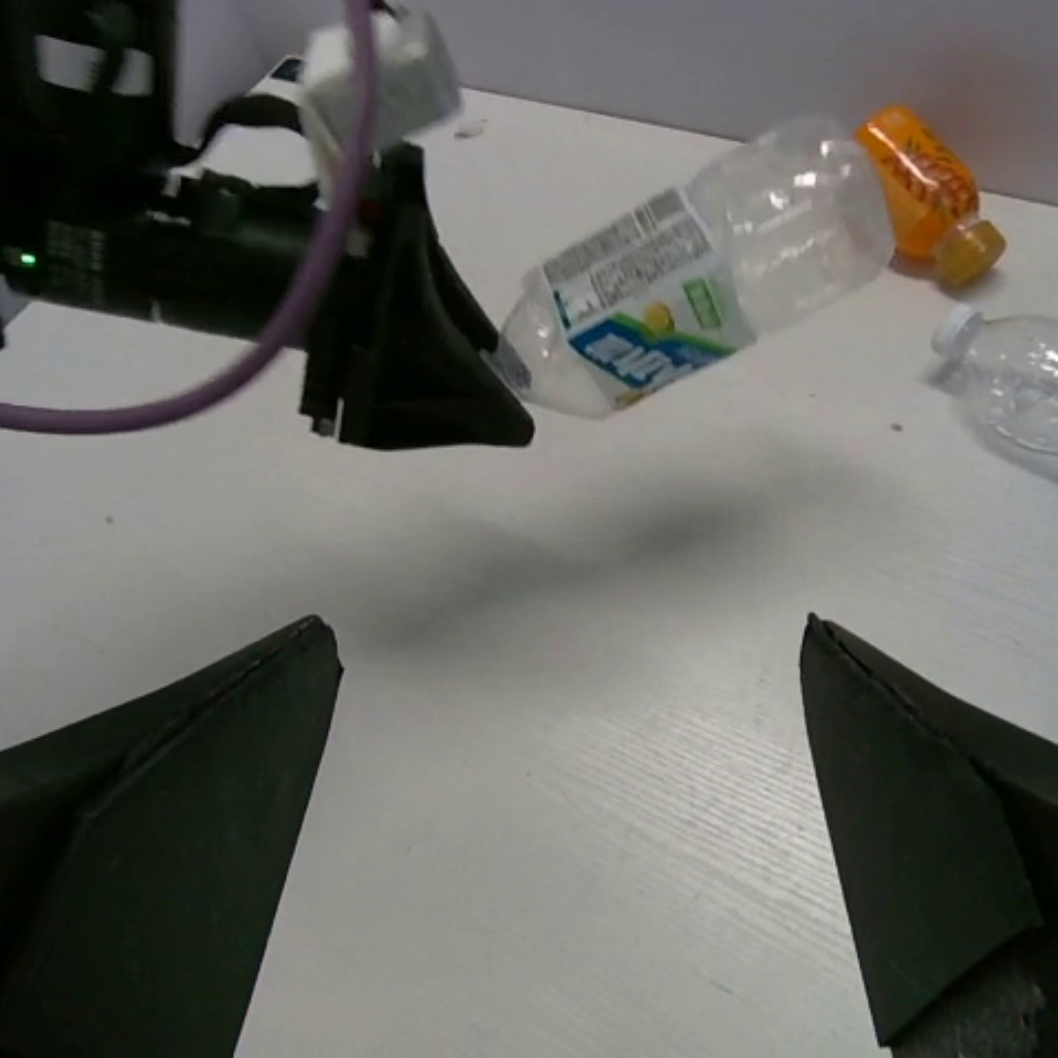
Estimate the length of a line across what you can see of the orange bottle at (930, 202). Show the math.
Actual size ~ 12.3 cm
Edges: (884, 109), (970, 280)
Size in the image = sqrt((970 - 884)**2 + (280 - 109)**2) = 191 px
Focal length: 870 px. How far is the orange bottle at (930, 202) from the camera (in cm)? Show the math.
Distance = focal length * actual size / size in the image = 870 * 12.3 / 191 = 56.0 cm
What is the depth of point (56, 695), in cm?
53.1
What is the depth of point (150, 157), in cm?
28.9
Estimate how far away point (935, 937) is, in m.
0.090
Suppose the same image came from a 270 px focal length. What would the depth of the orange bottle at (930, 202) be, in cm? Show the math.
Distance = focal length * actual size / size in the image = 270 * 12.3 / 191 = 17.4 cm
